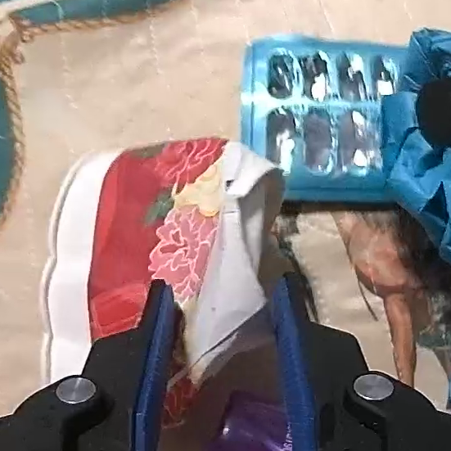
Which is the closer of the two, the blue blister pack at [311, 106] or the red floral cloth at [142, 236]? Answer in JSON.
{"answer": "red floral cloth"}

